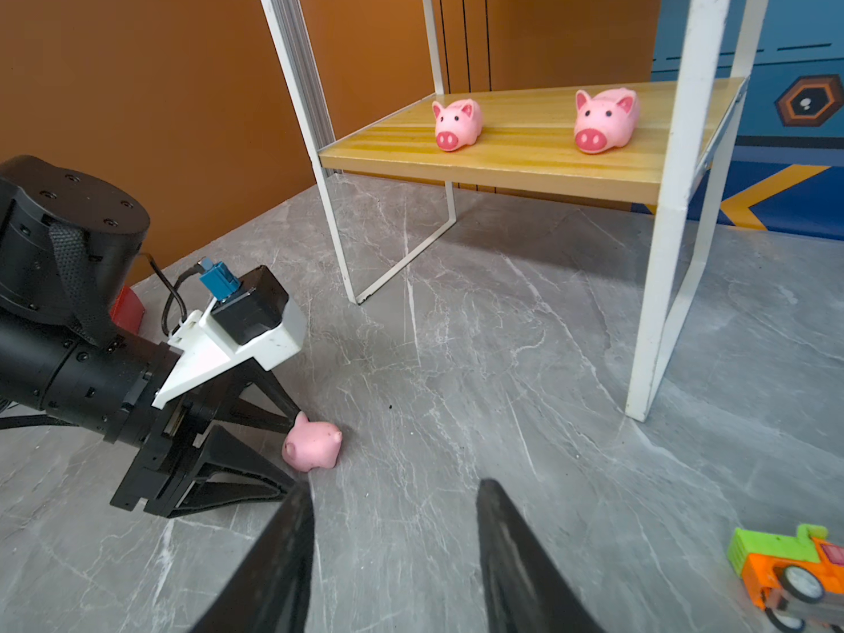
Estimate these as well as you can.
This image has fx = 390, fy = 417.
Prompt: distance from camera to the orange truck? Answer in a sentence.
Response: Looking through the camera, the orange truck is about 0.166 meters away.

Prompt: Should the hand be moved left or right to match up with the orange truck? Answer in a sentence.
Response: In the photo, the orange truck is found to the right of the gripper.

Prompt: In the gripper's own coordinates, how far up or down is the orange truck from its approach axis? Answer in a sentence.
Response: To bring the jaws onto the orange truck vertically in the wrist view, the gripper should travel 0.095 meters down.

